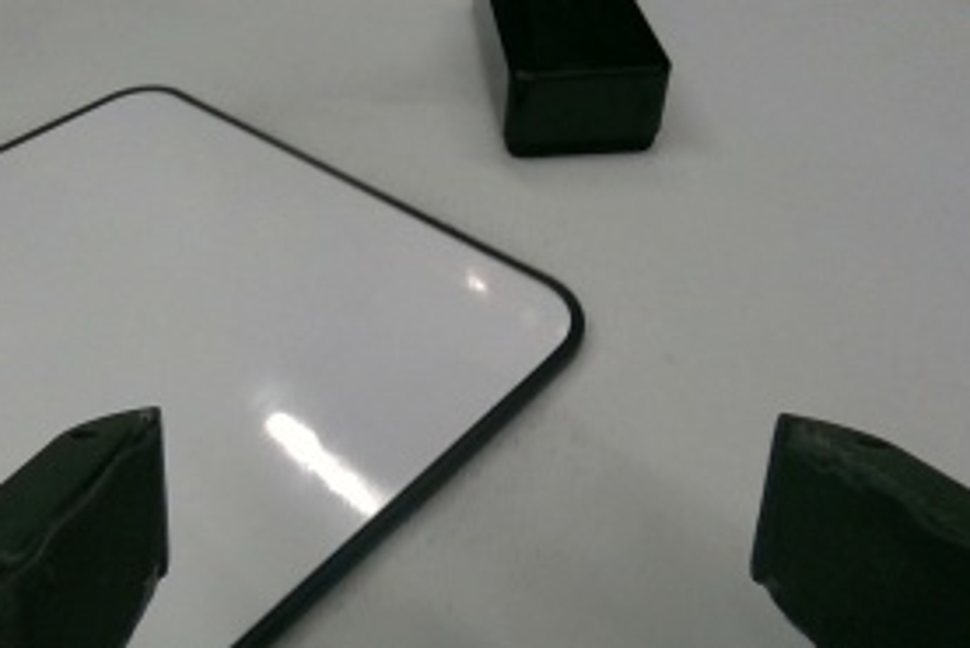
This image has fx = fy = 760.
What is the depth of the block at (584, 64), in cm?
22.2
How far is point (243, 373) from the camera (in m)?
0.185
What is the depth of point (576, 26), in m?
0.243
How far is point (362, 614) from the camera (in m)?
0.145
